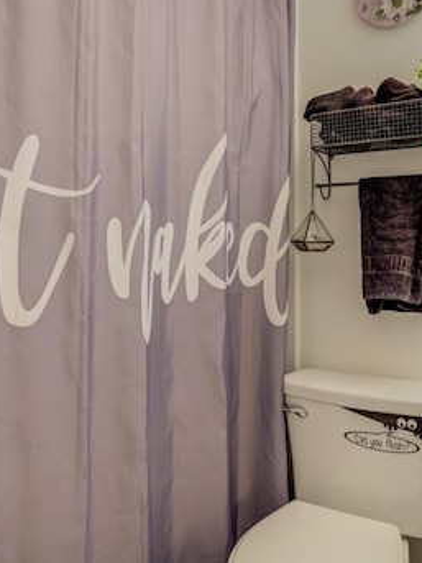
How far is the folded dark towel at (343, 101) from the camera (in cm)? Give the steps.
Edge pixels: (303, 111), (375, 92)
Real size ≈ 22.5 cm
Size in pixels = sqrt((375 - 303)^2 + (111 - 92)^2) = 74 px
Focal length ≈ 550 px
Distance = focal length * real size / size in pixels = 550 * 22.5 / 74 = 167.2 cm
